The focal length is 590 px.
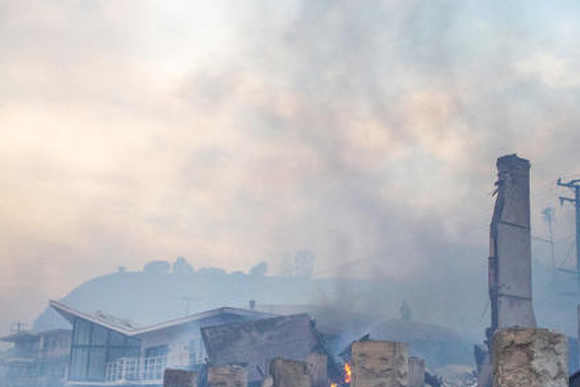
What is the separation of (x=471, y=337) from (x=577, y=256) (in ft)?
41.0

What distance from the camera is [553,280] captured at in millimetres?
48080

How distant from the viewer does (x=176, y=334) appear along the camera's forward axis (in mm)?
36668

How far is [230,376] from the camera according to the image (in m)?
17.6

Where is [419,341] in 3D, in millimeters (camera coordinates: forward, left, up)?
(41498, -9427, -10923)

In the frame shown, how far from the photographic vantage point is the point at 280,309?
187 feet

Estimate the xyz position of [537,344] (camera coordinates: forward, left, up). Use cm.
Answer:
(944, -409, -253)

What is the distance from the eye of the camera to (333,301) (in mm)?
42550

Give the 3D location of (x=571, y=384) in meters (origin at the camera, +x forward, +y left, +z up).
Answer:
(11.27, -5.59, -3.85)

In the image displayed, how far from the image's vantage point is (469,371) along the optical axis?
117 ft

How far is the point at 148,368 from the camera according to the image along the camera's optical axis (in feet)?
121

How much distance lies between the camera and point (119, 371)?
123 feet

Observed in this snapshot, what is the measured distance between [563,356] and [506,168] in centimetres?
1610

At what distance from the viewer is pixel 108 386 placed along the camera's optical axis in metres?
37.9
